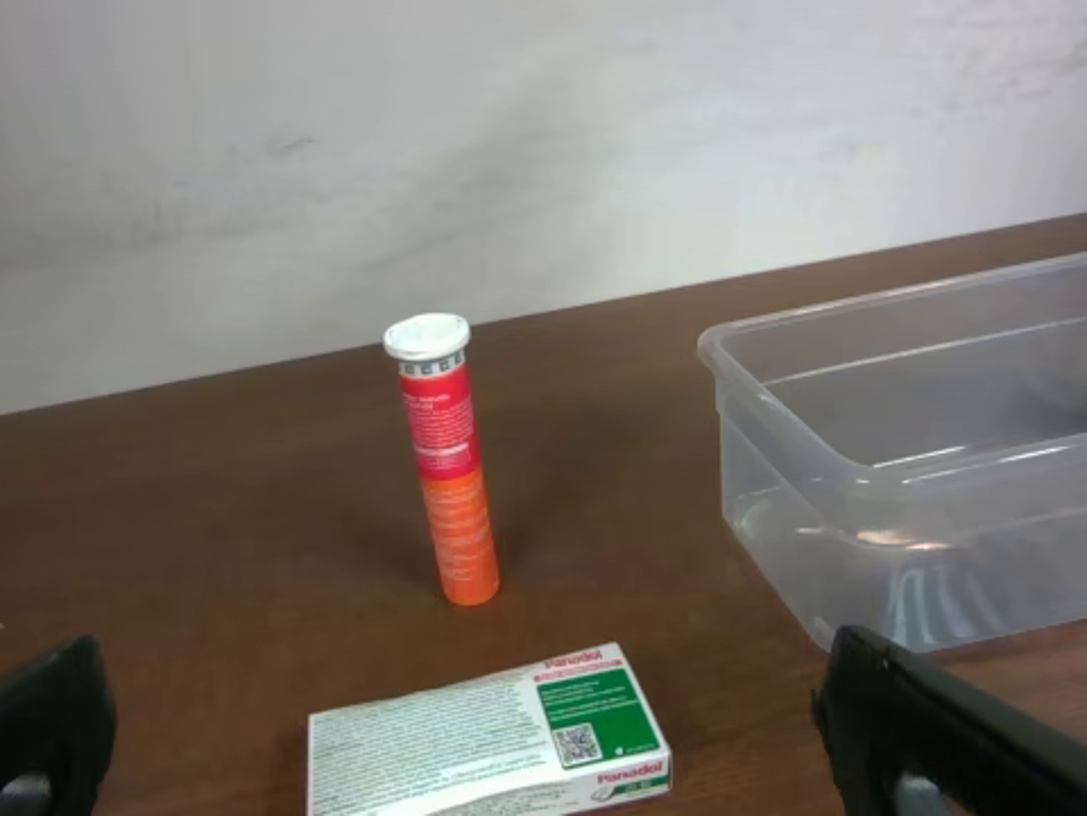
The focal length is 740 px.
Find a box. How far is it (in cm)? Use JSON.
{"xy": [952, 517], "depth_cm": 24.3}
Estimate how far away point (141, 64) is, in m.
0.52
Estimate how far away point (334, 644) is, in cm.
34.0
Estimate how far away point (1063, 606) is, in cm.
28.3
